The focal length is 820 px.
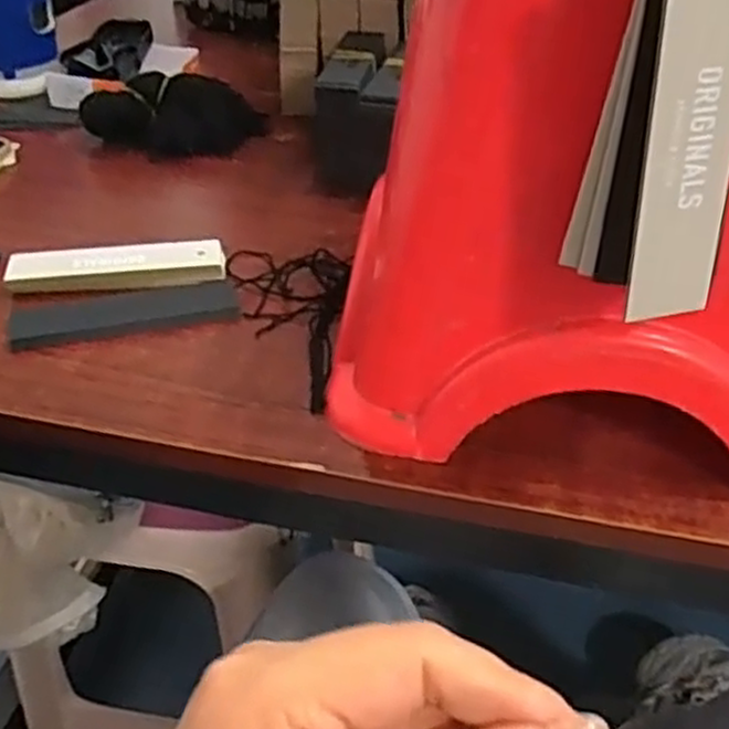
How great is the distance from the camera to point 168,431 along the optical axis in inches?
15.43

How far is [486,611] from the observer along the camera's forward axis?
112.2 centimetres

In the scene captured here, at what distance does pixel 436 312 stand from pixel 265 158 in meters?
0.373

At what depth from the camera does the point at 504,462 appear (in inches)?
15.03

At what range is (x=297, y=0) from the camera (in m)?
0.710

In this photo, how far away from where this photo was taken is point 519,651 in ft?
3.690

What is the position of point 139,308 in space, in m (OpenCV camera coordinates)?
(-0.132, -0.033, 0.487)

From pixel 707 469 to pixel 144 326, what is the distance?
309 millimetres

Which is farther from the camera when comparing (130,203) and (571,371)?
(130,203)

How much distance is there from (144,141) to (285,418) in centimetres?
37.0

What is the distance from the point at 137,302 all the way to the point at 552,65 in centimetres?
28.7

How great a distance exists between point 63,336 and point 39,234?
0.138 metres

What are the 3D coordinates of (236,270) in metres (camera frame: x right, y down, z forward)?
(-0.080, -0.059, 0.520)

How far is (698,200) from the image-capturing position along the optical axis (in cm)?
26.9

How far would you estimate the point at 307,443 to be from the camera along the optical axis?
395 millimetres

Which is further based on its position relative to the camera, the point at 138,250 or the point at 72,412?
the point at 138,250

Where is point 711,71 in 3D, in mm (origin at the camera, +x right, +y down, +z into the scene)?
(104, -88, 250)

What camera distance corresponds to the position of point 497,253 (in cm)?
33.8

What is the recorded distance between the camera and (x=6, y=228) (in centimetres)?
56.6

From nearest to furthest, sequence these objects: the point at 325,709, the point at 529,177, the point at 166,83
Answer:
1. the point at 325,709
2. the point at 529,177
3. the point at 166,83

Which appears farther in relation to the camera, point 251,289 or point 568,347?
point 251,289

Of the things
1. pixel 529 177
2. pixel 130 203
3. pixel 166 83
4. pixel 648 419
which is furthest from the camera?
pixel 166 83

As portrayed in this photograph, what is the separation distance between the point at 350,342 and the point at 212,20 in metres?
0.676
